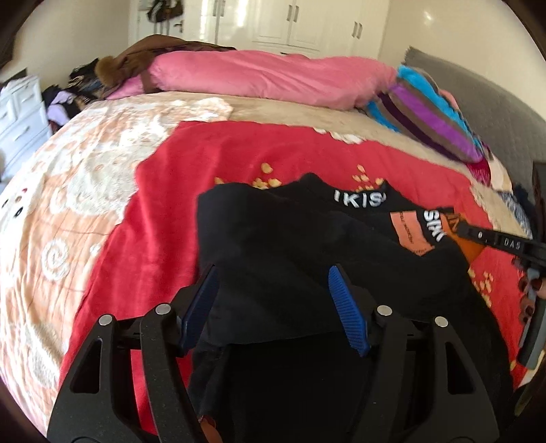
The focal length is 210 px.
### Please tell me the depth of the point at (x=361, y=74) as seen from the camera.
23.0 inches

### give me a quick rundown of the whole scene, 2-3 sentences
A dark long-sleeved garment is spread out on a bed, on top of a red patterned blanket and a pale floral cover. A long pink pillow lies along the far side, with a striped multicoloured item near the right and white cabinets behind. Black gripper parts with blue tips reach in from the bottom, and more black hardware shows at the right edge.

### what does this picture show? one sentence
Black grippers with blue tips are in front of a dark garment laid out on a bed with a red patterned blanket.

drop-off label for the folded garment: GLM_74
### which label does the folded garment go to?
The folded garment goes to GLM_74.

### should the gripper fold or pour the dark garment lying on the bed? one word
Fold

